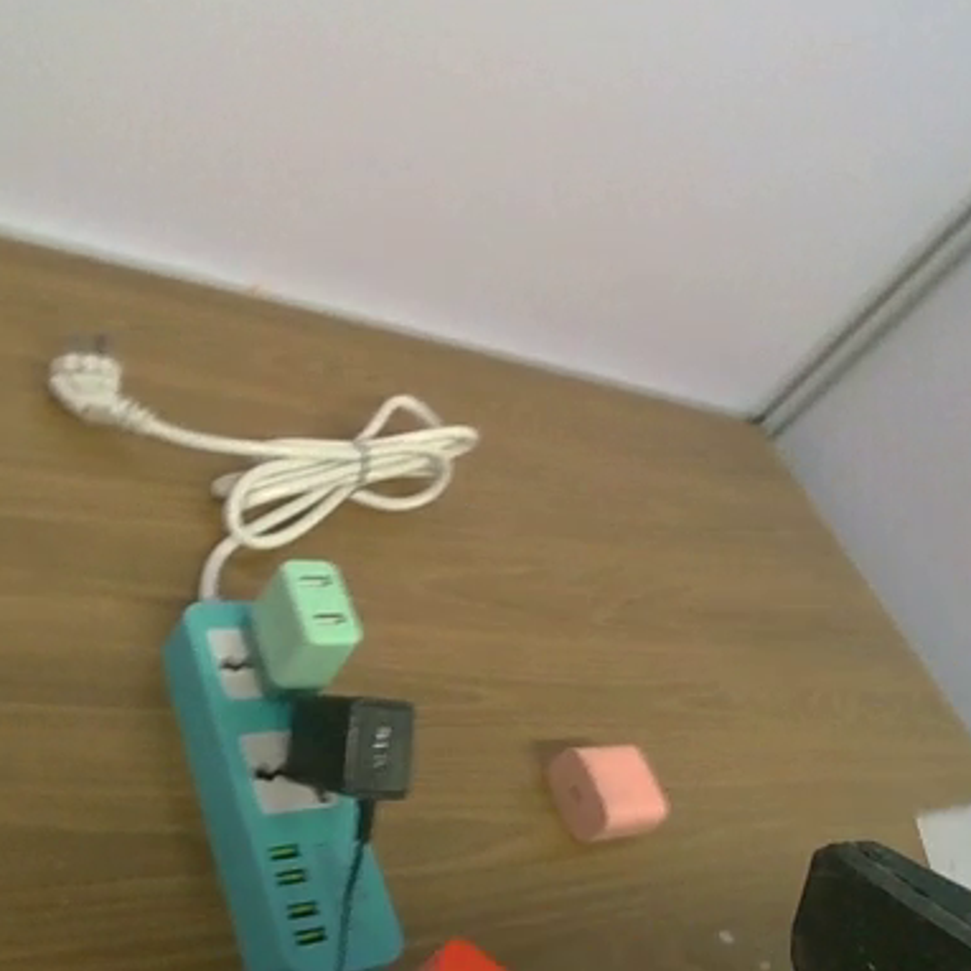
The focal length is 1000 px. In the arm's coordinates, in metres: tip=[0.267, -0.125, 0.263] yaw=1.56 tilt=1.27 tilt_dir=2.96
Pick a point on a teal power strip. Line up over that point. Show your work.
Teal power strip: pixel (283, 837)
Spot straight below the gripper: below the image
Offset right in the image ≈ 0.093 m
Offset up in the image ≈ 0.141 m
Image right, in the arm's axes = (cos(yaw), sin(yaw)) = (cos(1.56), sin(1.56)) = (0.011, 1.000)
Image up, in the arm's axes = (-sin(yaw), cos(yaw)) = (-1.000, 0.011)
Move = offset right * image right + offset up * image up = 0.093 * (0.011, 1.000) + 0.141 * (-1.000, 0.011) = (-0.140, 0.095) m
Target = tip + move = (0.267, -0.125) + (-0.140, 0.095) = (0.127, -0.030) m
Length of the move = sqrt((-0.140)^2 + 0.095^2) = 0.169 m
Already lined up (within 0.02 m)? 0.169 >= 0.02, so no
